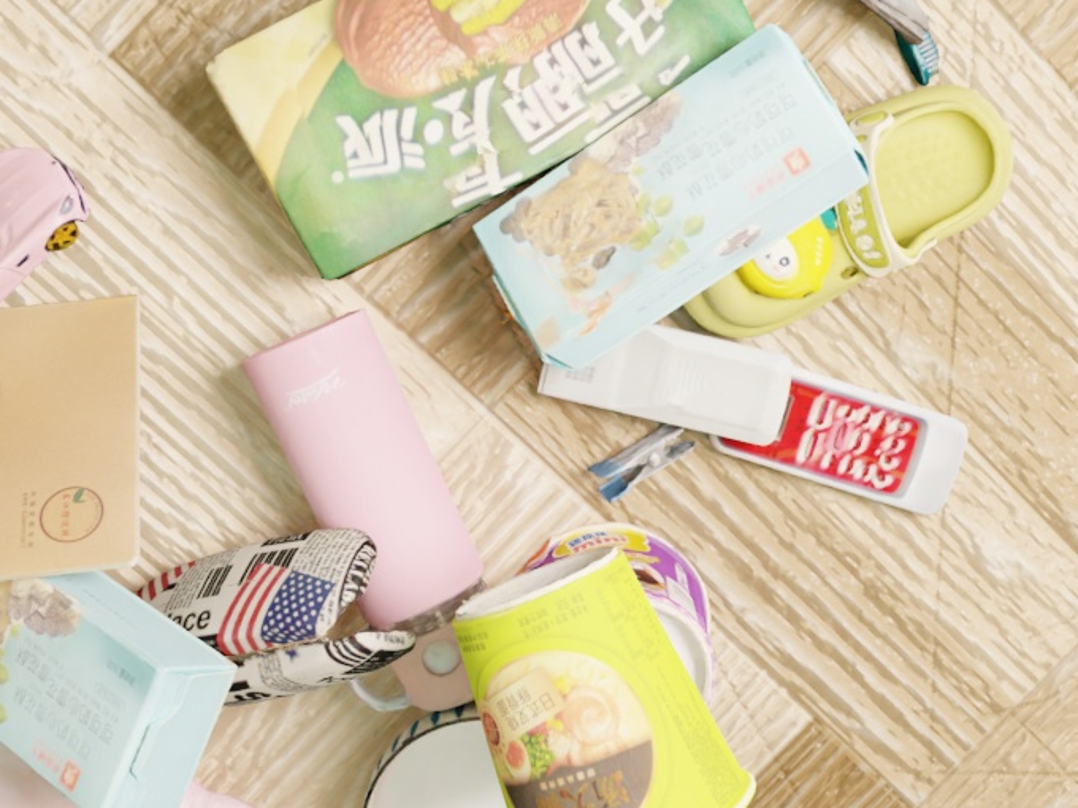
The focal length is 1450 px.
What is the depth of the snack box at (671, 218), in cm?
68.0
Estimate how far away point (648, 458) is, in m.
0.74
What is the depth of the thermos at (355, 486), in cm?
72.2
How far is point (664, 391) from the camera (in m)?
0.73
